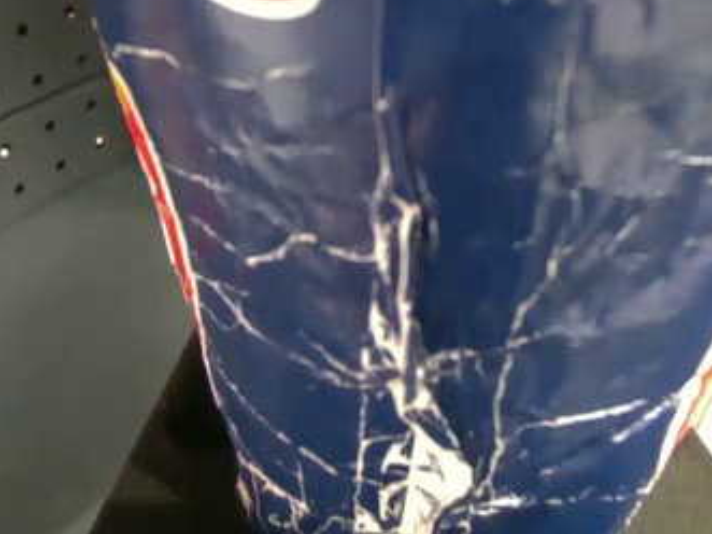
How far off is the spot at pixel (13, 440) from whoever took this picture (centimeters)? ~25.0cm.
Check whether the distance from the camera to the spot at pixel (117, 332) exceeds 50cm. No.
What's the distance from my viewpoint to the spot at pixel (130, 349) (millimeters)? ~289mm.
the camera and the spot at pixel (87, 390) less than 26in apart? Yes.
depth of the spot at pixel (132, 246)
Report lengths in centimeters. ~33.2cm.
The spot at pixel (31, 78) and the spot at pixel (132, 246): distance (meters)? ~0.086m.
